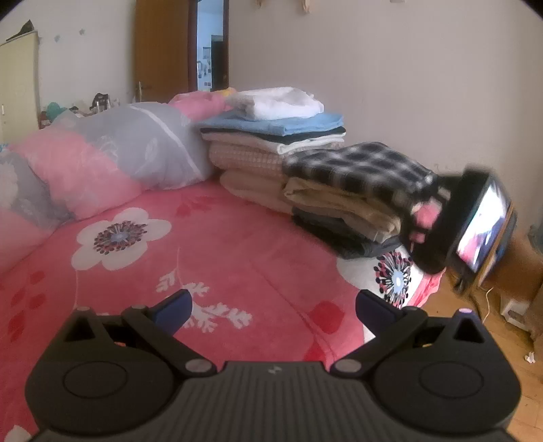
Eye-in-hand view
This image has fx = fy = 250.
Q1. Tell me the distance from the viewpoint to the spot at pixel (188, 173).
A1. 26.8 inches

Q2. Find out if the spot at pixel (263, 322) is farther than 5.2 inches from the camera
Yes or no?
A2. yes

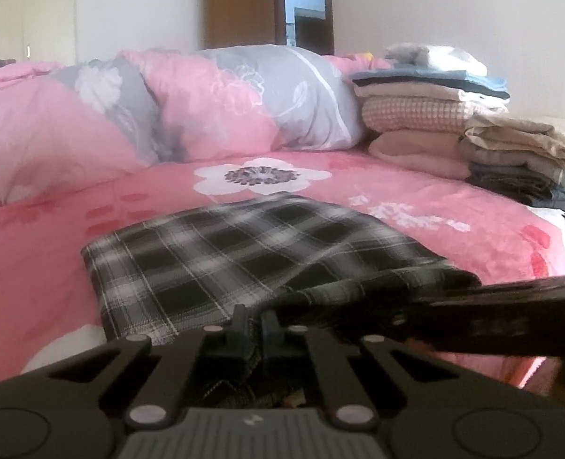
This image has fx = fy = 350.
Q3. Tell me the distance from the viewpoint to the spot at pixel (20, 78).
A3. 20.5 inches

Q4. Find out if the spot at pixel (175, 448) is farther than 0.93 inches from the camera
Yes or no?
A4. yes

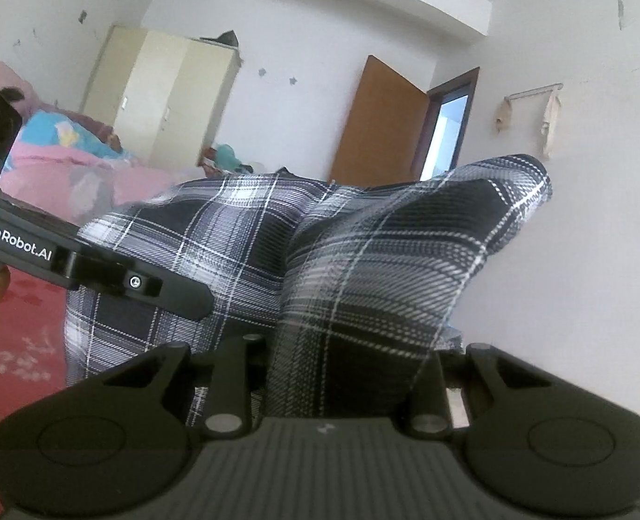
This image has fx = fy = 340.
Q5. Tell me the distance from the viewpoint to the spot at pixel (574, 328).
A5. 39.0 inches

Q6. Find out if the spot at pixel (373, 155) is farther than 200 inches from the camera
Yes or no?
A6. no

